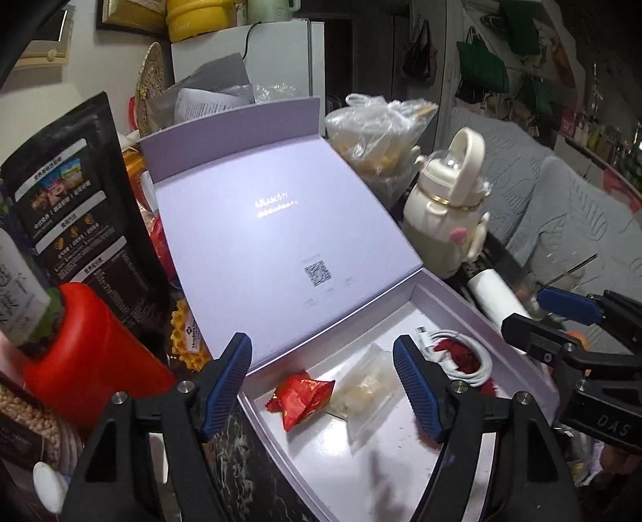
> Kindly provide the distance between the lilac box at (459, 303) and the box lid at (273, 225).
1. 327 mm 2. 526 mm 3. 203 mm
3. 203 mm
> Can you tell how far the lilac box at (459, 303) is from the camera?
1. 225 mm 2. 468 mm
1. 225 mm
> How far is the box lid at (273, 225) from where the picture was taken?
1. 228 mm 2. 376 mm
1. 228 mm
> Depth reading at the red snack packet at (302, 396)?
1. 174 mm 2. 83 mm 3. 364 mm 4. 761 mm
1. 174 mm
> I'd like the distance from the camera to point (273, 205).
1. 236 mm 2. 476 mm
1. 236 mm
